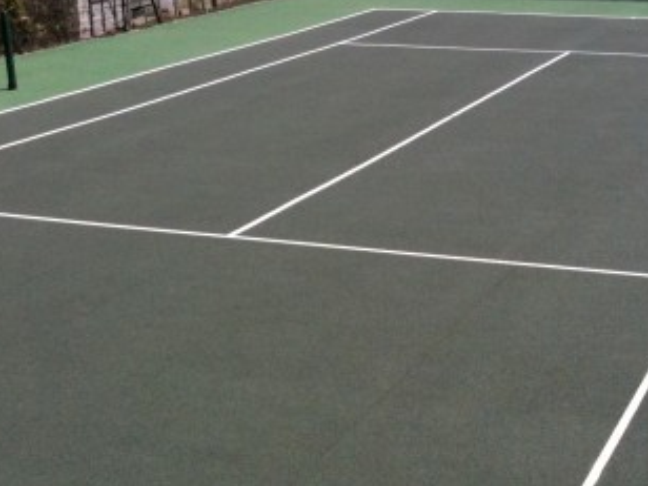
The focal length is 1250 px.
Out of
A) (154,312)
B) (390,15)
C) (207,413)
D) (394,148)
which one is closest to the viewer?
(207,413)

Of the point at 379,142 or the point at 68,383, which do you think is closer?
the point at 68,383

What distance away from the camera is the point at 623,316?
9076mm

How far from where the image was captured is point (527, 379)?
804 cm

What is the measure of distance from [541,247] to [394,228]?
1402 millimetres

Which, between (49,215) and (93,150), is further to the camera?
(93,150)

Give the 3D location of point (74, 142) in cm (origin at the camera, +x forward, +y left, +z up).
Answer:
(1510, 296, 121)

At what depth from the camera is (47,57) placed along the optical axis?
21.4 metres

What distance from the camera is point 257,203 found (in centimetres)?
1225

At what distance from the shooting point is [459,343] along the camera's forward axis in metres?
8.64

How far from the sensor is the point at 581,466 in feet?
22.7

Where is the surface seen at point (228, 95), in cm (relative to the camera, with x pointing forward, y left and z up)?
(1776, 135, 208)

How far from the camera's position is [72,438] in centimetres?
748

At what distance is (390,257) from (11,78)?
32.1ft

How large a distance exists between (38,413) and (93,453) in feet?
2.37

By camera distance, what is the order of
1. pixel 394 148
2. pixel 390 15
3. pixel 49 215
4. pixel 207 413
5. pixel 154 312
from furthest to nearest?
pixel 390 15 > pixel 394 148 > pixel 49 215 > pixel 154 312 > pixel 207 413

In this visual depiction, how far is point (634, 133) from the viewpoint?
14908mm

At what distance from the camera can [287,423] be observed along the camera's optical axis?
756 cm

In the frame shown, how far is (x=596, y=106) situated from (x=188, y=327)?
912cm

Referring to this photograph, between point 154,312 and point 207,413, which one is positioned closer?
point 207,413

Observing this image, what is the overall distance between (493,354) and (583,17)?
59.9 ft

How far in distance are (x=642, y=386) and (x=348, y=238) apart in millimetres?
3784

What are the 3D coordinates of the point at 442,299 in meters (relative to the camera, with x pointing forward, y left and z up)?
(9.51, -0.91, -0.43)
